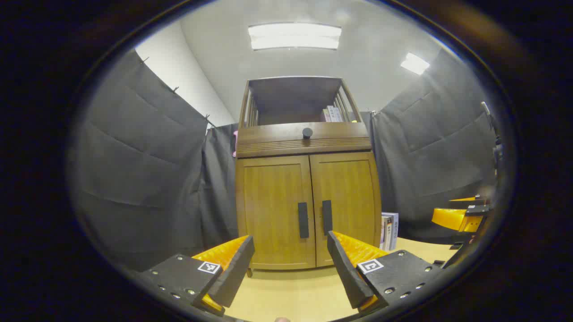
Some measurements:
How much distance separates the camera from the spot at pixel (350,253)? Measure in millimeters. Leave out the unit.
85

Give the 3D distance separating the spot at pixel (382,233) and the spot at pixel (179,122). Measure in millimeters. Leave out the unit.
1438

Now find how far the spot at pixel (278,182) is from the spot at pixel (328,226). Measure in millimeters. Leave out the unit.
191

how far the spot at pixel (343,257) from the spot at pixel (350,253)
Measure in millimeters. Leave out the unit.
9

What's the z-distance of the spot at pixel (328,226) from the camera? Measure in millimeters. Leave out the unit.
334

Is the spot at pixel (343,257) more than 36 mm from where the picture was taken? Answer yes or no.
yes

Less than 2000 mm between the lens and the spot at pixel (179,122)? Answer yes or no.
yes

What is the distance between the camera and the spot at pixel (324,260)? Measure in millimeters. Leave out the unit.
313

